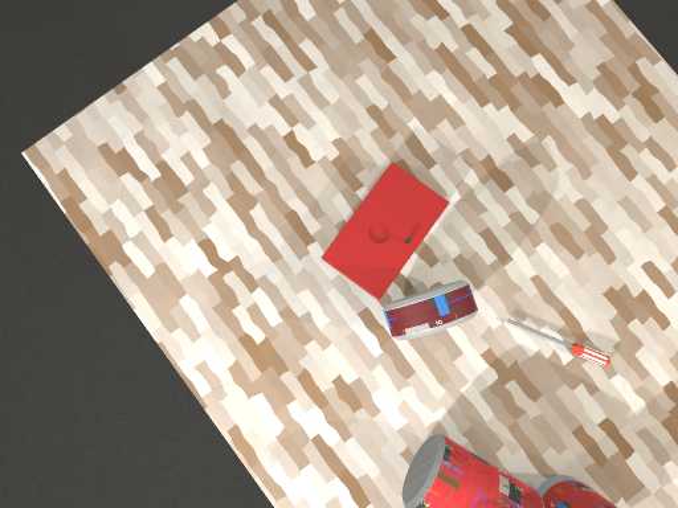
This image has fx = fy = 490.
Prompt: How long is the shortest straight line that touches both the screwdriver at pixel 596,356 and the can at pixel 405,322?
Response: Around 5.1 centimetres

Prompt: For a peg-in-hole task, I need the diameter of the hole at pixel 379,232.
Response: Around 2.2 centimetres

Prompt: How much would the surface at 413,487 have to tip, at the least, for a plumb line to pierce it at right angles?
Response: Around 89°

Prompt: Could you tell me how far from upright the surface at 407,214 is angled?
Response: Around 90°

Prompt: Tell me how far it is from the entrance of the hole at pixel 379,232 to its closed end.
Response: Around 0.3 centimetres

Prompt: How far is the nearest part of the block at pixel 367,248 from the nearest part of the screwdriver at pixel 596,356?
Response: Around 12.0 centimetres

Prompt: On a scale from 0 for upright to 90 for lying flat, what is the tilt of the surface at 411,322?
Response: Around 53°

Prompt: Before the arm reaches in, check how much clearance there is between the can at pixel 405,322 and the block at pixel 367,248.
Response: Around 0.9 centimetres

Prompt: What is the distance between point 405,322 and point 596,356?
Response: Around 21.4 centimetres

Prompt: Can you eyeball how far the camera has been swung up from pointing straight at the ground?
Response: Around 6°

